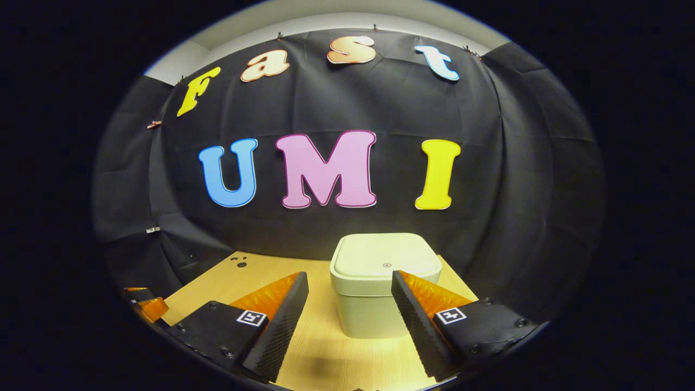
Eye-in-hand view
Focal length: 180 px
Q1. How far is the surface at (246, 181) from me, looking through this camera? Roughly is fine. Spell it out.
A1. Sixty centimetres

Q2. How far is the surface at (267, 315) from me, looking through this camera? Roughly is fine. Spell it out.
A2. Seven centimetres

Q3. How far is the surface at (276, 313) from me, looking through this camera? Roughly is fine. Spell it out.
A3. Seven centimetres

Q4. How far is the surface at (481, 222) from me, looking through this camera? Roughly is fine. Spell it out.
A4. Sixty-three centimetres

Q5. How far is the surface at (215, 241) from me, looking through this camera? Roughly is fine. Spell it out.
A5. Seventy-six centimetres

